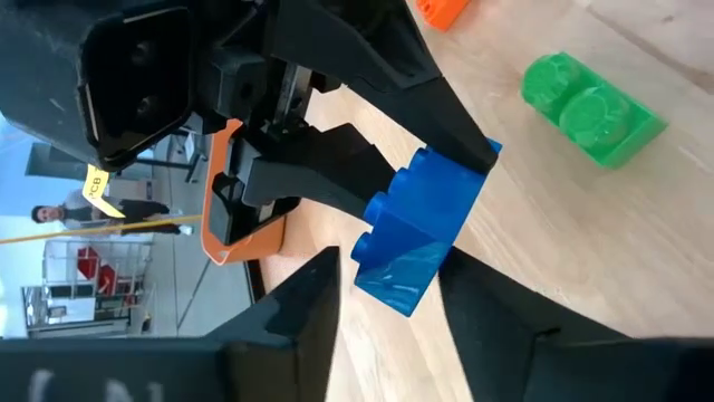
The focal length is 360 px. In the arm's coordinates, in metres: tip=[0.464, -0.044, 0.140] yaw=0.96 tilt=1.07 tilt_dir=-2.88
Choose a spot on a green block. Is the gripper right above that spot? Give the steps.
Green block: at (606, 122)
Where the gripper would land: (393, 267)
Gap right in the picture: about 0.030 m
Gap up in the picture: about 0.066 m
Picture right, in the arm's axes = (cos(yaw), sin(yaw)) = (cos(0.96), sin(0.96)) = (0.574, 0.819)
Picture up, in the arm's axes = (-sin(yaw), cos(yaw)) = (-0.819, 0.574)
Move = gap right * picture right + gap up * picture up = 0.030 * (0.574, 0.819) + 0.066 * (-0.819, 0.574) = (-0.037, 0.062) m
New position = tip + move = (0.464, -0.044) + (-0.037, 0.062) = (0.427, 0.018) m
Distance to move = sqrt((-0.037)^2 + 0.062^2) = 0.072 m
Lined up (within 0.02 m)? 0.072 >= 0.02, so no
